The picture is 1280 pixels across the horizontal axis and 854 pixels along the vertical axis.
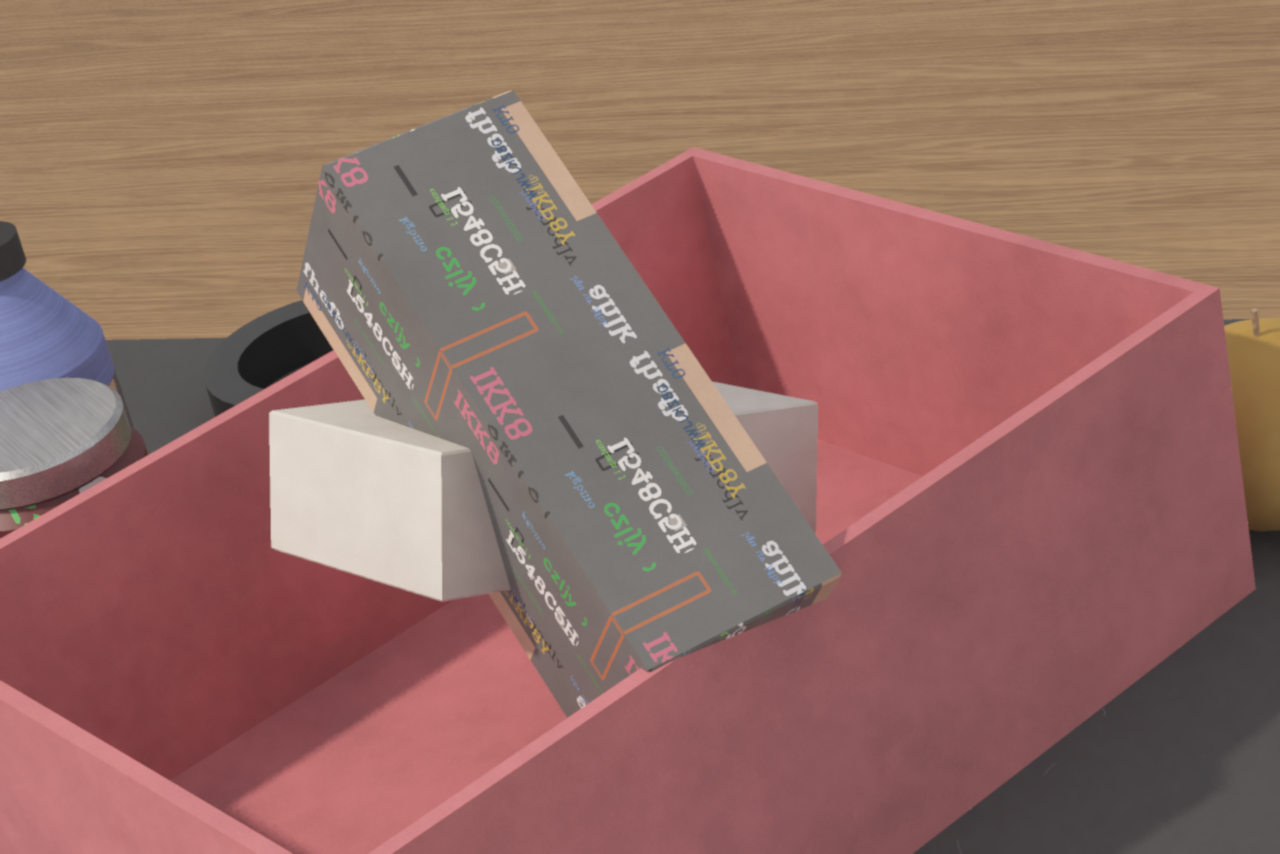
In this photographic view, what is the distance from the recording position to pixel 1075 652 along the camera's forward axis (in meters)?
1.02

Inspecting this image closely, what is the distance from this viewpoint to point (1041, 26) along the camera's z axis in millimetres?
3131

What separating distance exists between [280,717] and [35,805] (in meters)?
0.17

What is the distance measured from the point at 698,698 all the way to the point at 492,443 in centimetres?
9.8

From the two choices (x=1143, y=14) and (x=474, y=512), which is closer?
(x=474, y=512)

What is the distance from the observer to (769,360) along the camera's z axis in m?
1.22

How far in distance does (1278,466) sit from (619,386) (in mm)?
266

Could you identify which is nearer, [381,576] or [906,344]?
[381,576]

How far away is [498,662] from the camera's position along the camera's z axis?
3.699 ft

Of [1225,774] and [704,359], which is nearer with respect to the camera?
[1225,774]

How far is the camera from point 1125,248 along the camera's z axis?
2671 mm

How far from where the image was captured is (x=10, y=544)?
1.03m

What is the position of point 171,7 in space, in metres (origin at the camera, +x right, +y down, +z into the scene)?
(-0.565, -0.506, 3.705)

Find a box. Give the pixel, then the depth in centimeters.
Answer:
[554, 399], 92.4 centimeters

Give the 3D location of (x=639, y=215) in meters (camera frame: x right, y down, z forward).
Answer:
(0.000, -0.082, 1.187)

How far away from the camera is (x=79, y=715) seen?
1069mm

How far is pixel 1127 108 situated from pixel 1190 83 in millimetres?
72

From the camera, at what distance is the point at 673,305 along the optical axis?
1211 millimetres
